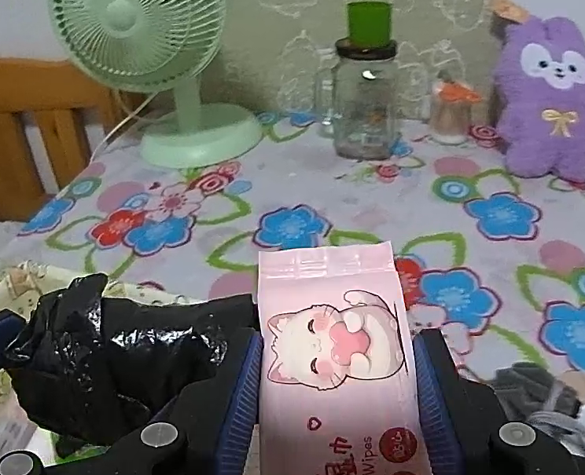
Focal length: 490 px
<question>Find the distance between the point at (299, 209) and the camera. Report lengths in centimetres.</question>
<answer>about 50.1 centimetres</answer>
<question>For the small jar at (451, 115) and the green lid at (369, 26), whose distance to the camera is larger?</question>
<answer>the small jar</answer>
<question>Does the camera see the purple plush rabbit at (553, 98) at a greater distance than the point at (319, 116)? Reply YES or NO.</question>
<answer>NO</answer>
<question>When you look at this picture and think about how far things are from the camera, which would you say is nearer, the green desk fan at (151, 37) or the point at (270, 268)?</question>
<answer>the point at (270, 268)</answer>
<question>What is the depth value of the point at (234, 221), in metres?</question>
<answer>about 0.492 metres</answer>
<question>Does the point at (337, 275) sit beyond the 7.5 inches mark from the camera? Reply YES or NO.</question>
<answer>NO</answer>
